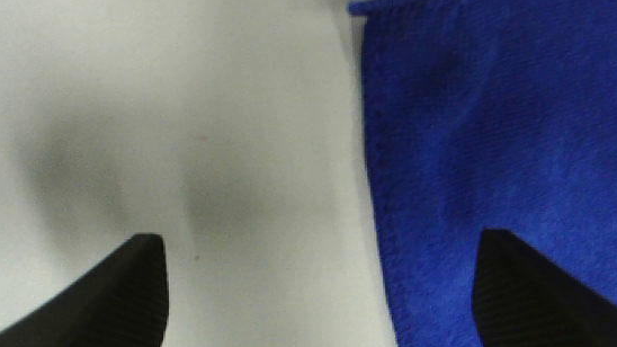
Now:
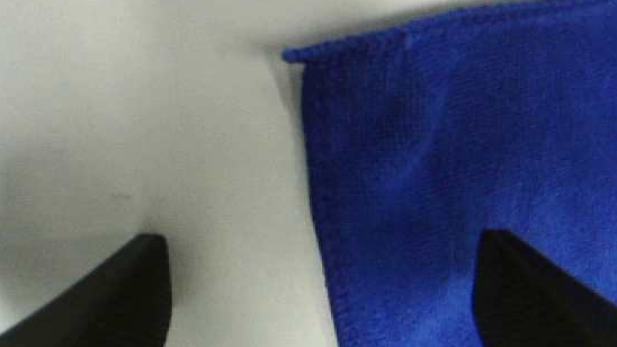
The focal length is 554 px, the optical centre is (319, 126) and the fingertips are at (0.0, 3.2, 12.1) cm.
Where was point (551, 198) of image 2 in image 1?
[591, 153]
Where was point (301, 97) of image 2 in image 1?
[362, 49]
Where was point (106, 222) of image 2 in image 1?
[172, 166]
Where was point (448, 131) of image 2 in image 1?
[497, 85]
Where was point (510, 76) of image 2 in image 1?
[559, 33]
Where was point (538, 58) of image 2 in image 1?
[587, 16]
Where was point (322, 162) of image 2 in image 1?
[378, 112]
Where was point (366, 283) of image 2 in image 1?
[413, 226]
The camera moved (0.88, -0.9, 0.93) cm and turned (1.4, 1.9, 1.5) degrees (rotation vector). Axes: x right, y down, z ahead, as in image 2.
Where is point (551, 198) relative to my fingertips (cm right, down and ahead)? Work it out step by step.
Match in image 1: (591, 153)
Lens distortion: small
Without the rotation = (591, 153) rotated by (-1.4, -1.9, -1.5) degrees = (570, 159)
Disparity in y = 159 - 198 = -39 px
Pixels from centre = 159 - 126 = 33 px
Depth = (focal length * move down - pixels from centre * move ahead) / disparity = (554 * (-0.9) - 33 * 0.93) / (-39) = (-498.6 - 30.69) / (-39) = -529.29 / (-39) = 13.6 cm
Right of the camera = (x - centre x) * depth / focal length = (551 - 319) * 13.6 / 554 = 5.7 cm
Down from the camera = (y - centre y) * depth / focal length = (198 - 126) * 13.6 / 554 = 1.8 cm
Offset = (right, down, depth) - fingertips = (5.7, 1.8, 13.6) - (0.0, 3.2, 12.1) = (5.7, -1.4, 1.5) cm
Between the fingers? no
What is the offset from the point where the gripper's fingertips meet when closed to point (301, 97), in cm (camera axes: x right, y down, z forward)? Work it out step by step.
Match in image 1: (362, 49)
Lens distortion: small
Without the rotation = (362, 49) rotated by (-1.4, -1.9, -1.5) degrees = (342, 62)
Disparity in x = 342 - 301 = 41 px
Pixels from centre = 342 - 319 = 23 px
Depth = (focal length * move right - pixels from centre * move ahead) / disparity = (554 * 0.88 - 23 * 0.93) / 41 = (487.52 - 21.39) / 41 = 466.13 / 41 = 11.4 cm
Right of the camera = (x - centre x) * depth / focal length = (301 - 319) * 11.4 / 554 = -0.4 cm
Down from the camera = (y - centre y) * depth / focal length = (97 - 126) * 11.4 / 554 = -0.6 cm
Offset = (right, down, depth) - fingertips = (-0.4, -0.6, 11.4) - (0.0, 3.2, 12.1) = (-0.4, -3.8, -0.7) cm
Between the fingers? no
